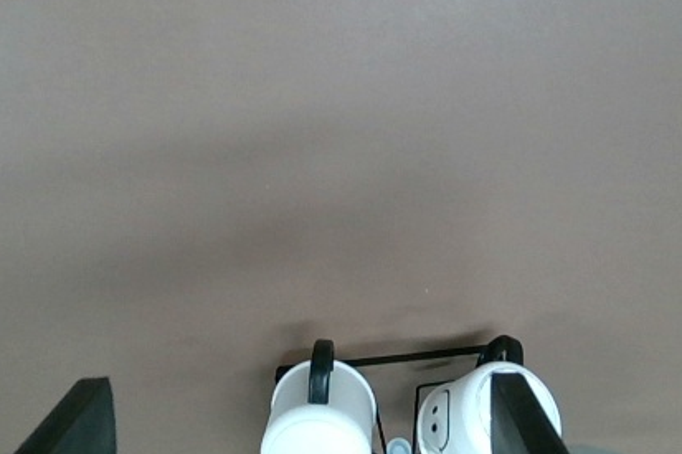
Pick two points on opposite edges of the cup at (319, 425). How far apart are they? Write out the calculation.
Physical size ≈ 8.3 cm
Edge pixels: (268, 421), (372, 431)
Apparent size = √((372 - 268)² + (431 - 421)²) = 104 px
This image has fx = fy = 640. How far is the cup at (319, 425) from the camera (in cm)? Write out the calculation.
Depth = focal length × physical size / apparent size = 640 × 8.3 / 104 = 51.1 cm
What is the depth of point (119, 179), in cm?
61.0
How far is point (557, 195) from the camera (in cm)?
60.2
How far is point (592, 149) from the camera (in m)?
0.59
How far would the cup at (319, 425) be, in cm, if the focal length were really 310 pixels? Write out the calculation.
Depth = focal length × physical size / apparent size = 310 × 8.3 / 104 = 24.7 cm
